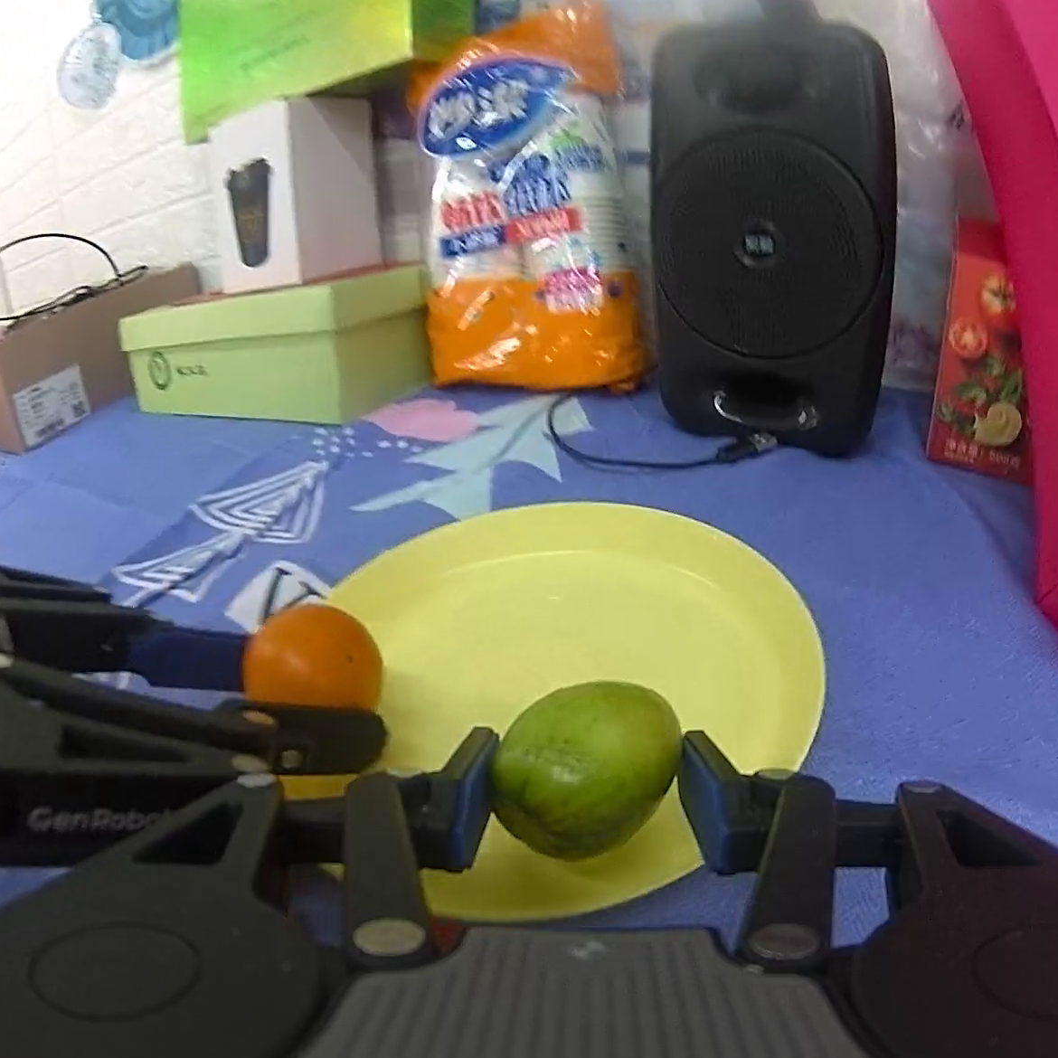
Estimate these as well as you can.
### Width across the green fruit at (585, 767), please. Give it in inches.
roughly 1.3 inches

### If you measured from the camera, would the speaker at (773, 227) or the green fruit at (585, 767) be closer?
the green fruit

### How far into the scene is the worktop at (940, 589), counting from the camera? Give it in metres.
roughly 0.239 metres

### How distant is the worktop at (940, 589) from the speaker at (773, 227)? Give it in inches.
roughly 7.2 inches

